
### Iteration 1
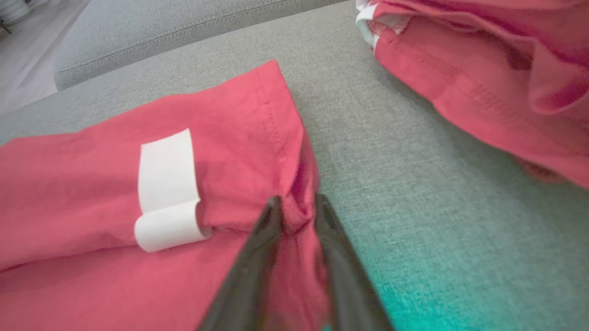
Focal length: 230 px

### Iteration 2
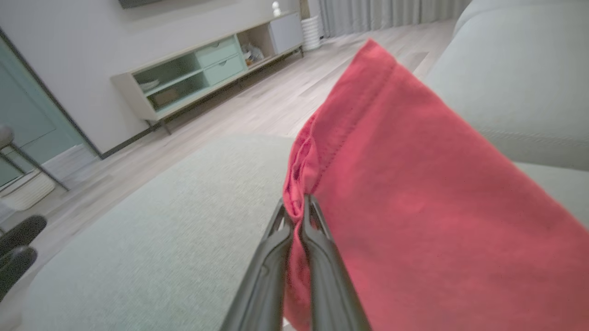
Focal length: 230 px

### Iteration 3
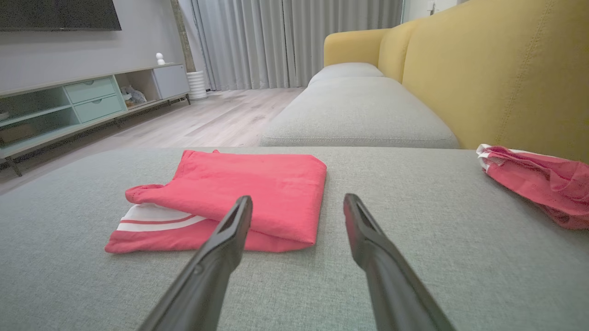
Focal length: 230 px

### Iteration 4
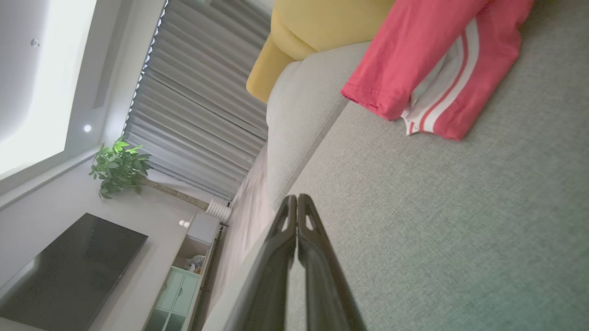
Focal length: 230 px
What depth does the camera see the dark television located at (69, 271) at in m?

1.919 m

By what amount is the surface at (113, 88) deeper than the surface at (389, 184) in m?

2.934 m

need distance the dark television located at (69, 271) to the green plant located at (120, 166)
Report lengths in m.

1.341 m

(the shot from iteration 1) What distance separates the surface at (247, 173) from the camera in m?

0.104 m

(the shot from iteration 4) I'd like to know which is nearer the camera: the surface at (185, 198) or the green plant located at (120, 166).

the green plant located at (120, 166)

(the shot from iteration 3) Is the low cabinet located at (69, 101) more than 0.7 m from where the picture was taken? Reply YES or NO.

YES

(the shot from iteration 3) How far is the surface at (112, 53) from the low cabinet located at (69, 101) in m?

0.911 m

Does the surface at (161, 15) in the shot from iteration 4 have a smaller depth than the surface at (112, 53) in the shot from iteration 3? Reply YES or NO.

NO

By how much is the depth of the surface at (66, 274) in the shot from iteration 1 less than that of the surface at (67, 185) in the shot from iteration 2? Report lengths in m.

1.489 m

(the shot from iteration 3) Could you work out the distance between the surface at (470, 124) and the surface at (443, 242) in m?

0.504 m

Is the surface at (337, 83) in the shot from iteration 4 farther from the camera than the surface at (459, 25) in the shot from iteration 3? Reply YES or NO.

NO

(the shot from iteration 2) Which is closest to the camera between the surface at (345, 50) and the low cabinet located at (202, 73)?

the low cabinet located at (202, 73)

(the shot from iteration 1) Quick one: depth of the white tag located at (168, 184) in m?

0.095 m

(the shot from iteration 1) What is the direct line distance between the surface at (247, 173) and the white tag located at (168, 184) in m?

0.033 m

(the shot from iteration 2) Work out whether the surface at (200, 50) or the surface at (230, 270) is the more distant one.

the surface at (200, 50)

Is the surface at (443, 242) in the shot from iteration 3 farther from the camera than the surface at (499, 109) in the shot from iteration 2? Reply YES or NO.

NO

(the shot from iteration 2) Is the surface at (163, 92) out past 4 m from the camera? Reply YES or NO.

NO

